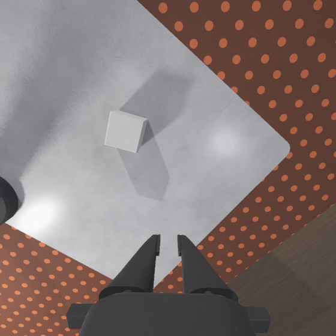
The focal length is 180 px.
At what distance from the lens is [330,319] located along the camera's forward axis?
1753 millimetres

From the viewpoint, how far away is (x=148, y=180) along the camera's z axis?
0.277m

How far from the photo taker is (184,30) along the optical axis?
0.712ft

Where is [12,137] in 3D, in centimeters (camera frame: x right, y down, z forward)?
(-21.6, -4.2, 25.2)

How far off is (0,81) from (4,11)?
3.02 inches

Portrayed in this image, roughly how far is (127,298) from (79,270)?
1.073ft

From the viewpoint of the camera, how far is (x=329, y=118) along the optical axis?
0.254 meters

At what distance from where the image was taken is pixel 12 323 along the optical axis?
36.9cm

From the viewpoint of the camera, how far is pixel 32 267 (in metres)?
0.325

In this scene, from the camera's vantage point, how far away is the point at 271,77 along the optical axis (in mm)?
235

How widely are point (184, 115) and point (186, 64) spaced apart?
0.205 ft

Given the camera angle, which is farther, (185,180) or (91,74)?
(185,180)

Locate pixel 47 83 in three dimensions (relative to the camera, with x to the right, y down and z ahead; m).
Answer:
(-0.155, -0.109, 0.231)

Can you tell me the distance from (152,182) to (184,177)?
0.049 meters

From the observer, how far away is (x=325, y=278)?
1586 millimetres

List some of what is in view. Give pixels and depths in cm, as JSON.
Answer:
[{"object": "cube", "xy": [125, 130], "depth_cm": 21.3}]

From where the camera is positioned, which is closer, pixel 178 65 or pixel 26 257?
pixel 178 65

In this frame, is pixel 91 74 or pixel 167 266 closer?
pixel 91 74
